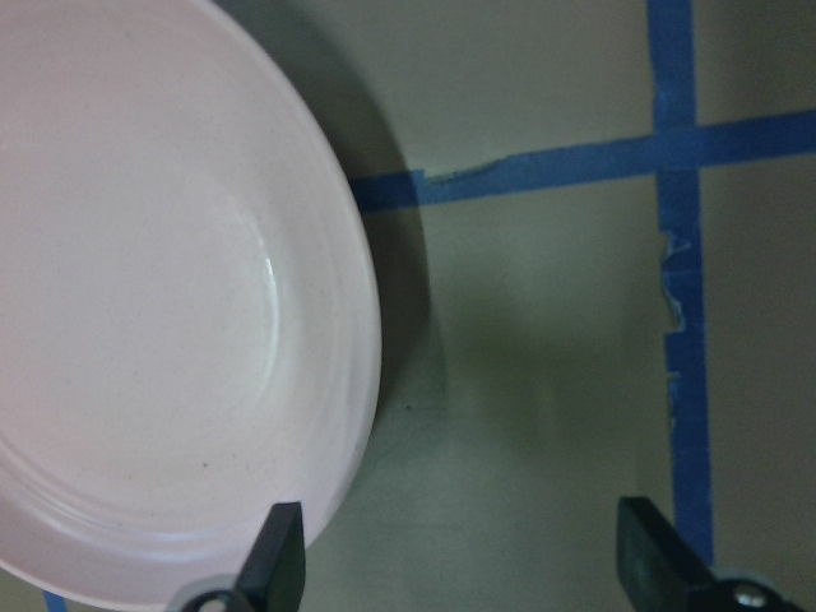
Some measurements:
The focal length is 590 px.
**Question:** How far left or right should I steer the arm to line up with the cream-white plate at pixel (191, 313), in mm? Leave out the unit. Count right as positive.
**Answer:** -82

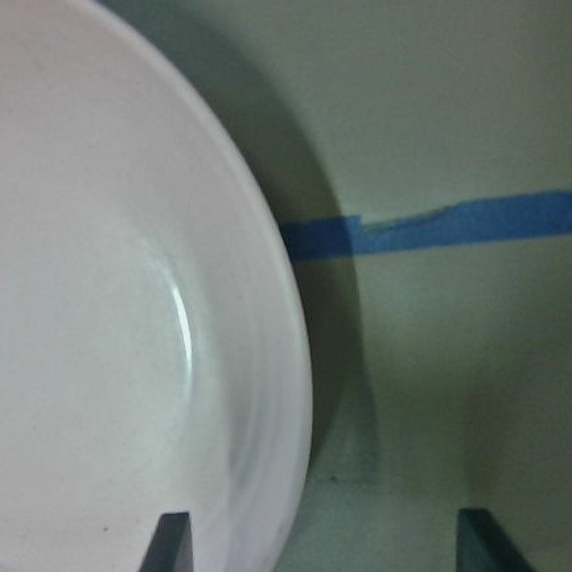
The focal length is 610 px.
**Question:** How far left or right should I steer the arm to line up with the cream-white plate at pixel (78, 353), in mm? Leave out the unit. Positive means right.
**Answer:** -70

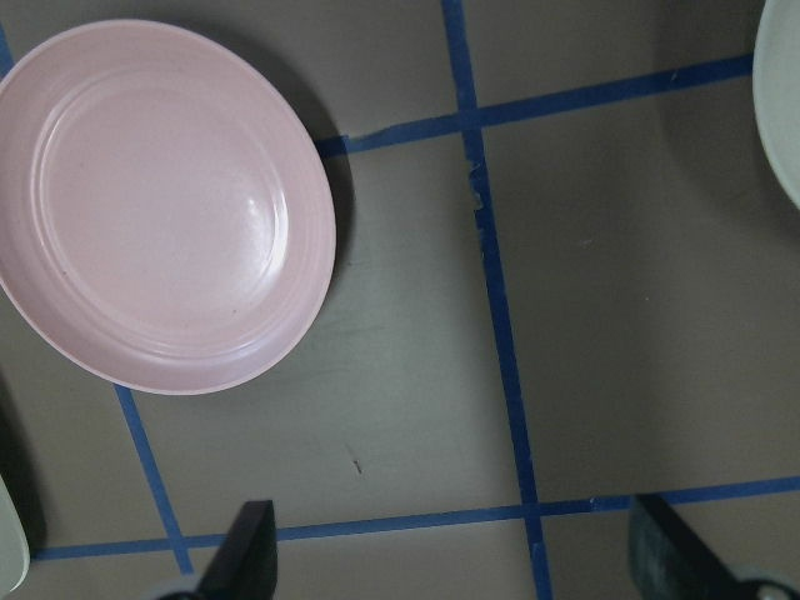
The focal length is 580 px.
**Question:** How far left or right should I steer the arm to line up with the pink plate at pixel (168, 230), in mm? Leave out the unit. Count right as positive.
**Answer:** -148

